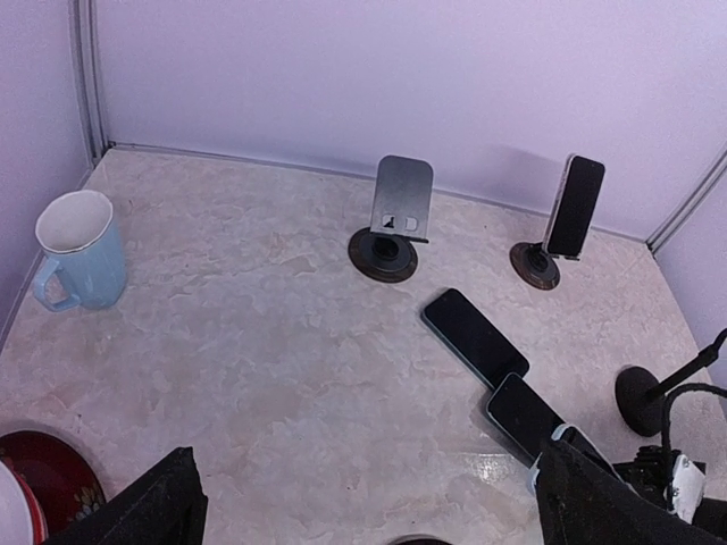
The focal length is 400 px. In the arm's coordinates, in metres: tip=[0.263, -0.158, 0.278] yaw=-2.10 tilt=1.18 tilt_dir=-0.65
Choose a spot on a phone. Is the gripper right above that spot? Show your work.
Phone: at (470, 335)
Going straight down, the gripper lands at: (283, 530)
Gap right in the picture ~ 0.205 m
Gap up in the picture ~ 0.224 m
Picture right, in the arm's axes = (cos(yaw), sin(yaw)) = (cos(-2.10), sin(-2.10)) = (-0.505, -0.863)
Picture up, in the arm's axes = (-sin(yaw), cos(yaw)) = (0.863, -0.505)
Move = gap right * picture right + gap up * picture up = 0.205 * (-0.505, -0.863) + 0.224 * (0.863, -0.505) = (0.090, -0.290) m
Goal = tip + move = (0.263, -0.158) + (0.090, -0.290) = (0.353, -0.448) m
Distance to move = sqrt(0.090**2 + (-0.290)**2) = 0.304 m
Lined up (within 0.02 m)? 0.304 >= 0.02, so no
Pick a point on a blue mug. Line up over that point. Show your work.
Blue mug: at (76, 229)
Going straight down, the gripper lands at: (283, 530)
Gap right in the picture ~ -0.254 m
Gap up in the picture ~ 0.238 m
Picture right, in the arm's axes = (cos(yaw), sin(yaw)) = (cos(-2.10), sin(-2.10)) = (-0.505, -0.863)
Picture up, in the arm's axes = (-sin(yaw), cos(yaw)) = (0.863, -0.505)
Move = gap right * picture right + gap up * picture up = -0.254 * (-0.505, -0.863) + 0.238 * (0.863, -0.505) = (0.334, 0.099) m
Goal = tip + move = (0.263, -0.158) + (0.334, 0.099) = (0.597, -0.059) m
Distance to move = sqrt(0.334**2 + 0.099**2) = 0.348 m
Lined up before the move (within 0.02 m)? 0.348 >= 0.02, so no
